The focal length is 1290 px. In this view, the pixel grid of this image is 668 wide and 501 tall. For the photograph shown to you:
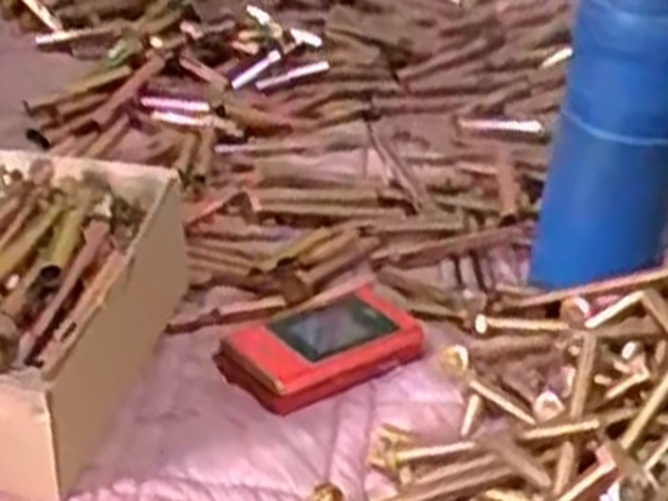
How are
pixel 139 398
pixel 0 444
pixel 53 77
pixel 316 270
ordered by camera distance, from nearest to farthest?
pixel 0 444 < pixel 139 398 < pixel 316 270 < pixel 53 77

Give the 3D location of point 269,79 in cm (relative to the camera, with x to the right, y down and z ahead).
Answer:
(-4.8, -12.6, 96.5)

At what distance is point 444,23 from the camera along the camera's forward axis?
1029mm

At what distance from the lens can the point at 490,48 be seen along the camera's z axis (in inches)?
40.71

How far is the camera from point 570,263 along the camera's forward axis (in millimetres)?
781

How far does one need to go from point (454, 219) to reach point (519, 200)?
0.075 m

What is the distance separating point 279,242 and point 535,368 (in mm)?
185

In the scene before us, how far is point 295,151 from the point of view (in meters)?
0.904

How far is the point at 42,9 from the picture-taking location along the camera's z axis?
41.09 inches

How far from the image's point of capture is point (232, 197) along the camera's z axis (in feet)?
2.637

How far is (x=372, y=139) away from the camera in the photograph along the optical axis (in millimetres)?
956

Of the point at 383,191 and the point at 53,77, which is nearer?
the point at 383,191

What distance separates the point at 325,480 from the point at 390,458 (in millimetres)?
34

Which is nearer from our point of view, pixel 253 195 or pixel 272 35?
pixel 253 195

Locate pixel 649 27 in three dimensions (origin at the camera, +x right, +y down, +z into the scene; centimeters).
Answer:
(16.5, -11.7, 69.7)

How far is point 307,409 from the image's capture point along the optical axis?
647 millimetres

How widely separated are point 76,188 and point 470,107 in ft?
1.359

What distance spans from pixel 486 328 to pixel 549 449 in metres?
0.169

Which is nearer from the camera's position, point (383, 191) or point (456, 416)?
point (456, 416)

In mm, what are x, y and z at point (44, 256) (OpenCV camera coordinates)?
(-135, 3, 597)

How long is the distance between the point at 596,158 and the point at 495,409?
0.526ft

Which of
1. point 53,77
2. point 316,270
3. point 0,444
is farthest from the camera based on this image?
point 53,77

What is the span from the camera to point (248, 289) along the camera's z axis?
73.1 cm
